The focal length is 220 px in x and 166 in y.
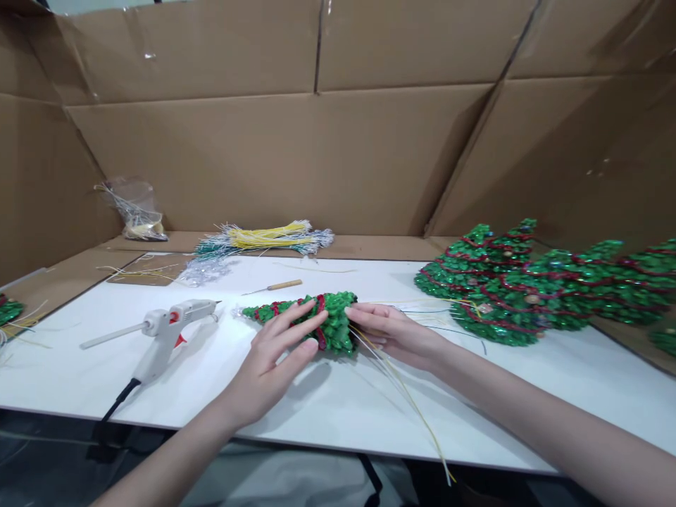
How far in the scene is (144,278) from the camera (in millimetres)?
373

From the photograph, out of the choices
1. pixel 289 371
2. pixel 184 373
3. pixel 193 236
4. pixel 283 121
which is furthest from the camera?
pixel 193 236

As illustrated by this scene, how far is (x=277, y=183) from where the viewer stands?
57.9cm

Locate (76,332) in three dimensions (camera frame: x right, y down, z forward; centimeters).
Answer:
(-37.8, 15.8, 23.4)

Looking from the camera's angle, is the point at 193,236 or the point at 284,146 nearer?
the point at 284,146

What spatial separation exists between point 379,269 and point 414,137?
1.340 feet

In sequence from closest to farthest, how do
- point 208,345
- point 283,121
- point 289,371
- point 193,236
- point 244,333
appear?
point 289,371 → point 208,345 → point 244,333 → point 283,121 → point 193,236

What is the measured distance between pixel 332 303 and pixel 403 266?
1.085 ft

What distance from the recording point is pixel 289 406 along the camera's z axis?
0.757 ft

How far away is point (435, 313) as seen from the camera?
0.41 m

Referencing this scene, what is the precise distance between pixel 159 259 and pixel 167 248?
8.1cm

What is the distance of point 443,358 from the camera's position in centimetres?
26.0

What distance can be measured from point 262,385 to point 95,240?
0.70 m

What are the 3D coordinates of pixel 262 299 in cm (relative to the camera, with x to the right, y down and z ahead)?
(-12.9, 10.8, 36.5)

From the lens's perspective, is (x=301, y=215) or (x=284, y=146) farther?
(x=301, y=215)

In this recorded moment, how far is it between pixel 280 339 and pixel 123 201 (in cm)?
73.7

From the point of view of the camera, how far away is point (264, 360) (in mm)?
196

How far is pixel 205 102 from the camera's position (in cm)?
42.7

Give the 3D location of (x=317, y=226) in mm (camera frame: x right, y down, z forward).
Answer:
(-62, -106, 663)

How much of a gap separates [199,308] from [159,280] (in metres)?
0.22

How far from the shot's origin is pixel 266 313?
302 mm

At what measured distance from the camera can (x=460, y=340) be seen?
37.2 centimetres
